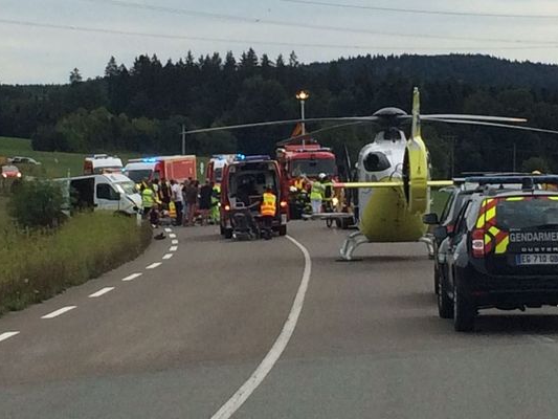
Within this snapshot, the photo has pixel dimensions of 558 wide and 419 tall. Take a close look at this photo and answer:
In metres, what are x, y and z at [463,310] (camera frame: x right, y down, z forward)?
(2.06, 1.13, 13.63)

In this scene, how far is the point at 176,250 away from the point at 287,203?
6.56 metres

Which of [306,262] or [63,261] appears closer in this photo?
[63,261]

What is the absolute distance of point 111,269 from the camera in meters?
24.7

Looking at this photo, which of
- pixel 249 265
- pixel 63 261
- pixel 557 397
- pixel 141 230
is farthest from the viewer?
pixel 141 230

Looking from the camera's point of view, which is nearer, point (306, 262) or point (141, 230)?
point (306, 262)

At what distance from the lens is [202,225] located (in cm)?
4637

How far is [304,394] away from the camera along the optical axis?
32.2ft

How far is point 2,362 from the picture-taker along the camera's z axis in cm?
1202

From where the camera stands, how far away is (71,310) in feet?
55.7

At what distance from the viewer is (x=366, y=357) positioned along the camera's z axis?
12.0 metres

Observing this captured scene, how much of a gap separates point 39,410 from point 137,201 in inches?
1511

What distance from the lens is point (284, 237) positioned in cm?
3688

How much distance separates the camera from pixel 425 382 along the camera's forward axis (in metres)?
10.3

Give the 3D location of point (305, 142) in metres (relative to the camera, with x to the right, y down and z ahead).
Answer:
(1.27, -3.23, 59.19)

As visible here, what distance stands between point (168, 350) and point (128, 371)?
1481mm

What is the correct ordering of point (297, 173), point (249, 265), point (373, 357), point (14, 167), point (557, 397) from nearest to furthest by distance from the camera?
point (557, 397) → point (373, 357) → point (249, 265) → point (297, 173) → point (14, 167)

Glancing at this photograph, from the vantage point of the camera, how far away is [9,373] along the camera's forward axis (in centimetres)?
1130

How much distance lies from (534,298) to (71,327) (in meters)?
5.58

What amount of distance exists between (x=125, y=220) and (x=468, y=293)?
20034 millimetres

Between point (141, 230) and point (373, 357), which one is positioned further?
point (141, 230)

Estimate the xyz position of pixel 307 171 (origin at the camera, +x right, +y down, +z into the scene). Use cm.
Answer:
(124, -167, 5332)

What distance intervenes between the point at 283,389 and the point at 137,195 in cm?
3899
